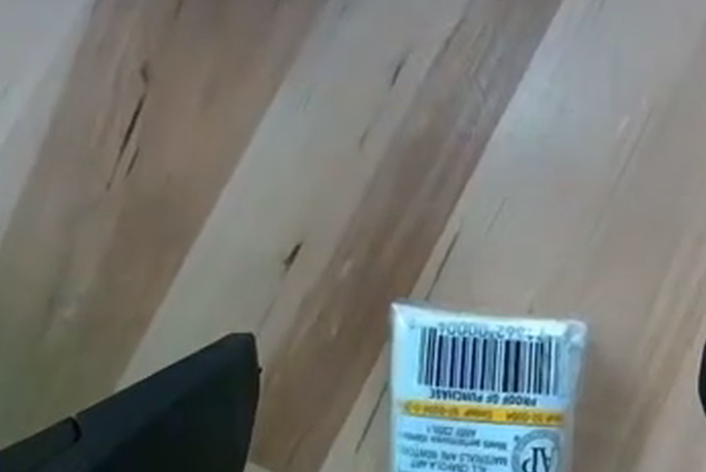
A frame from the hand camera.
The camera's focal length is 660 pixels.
(1) If the image is split into two equal columns numbered 0 and 1 from the right, which holds the yellow pack located at <482, 368>, column 0 or column 1?
Solution: column 0
(2) Suppose a robot drags the yellow pack located at <482, 368> a little to the left. Relative to the image, is that away from the centre or toward the centre?
Solution: toward the centre
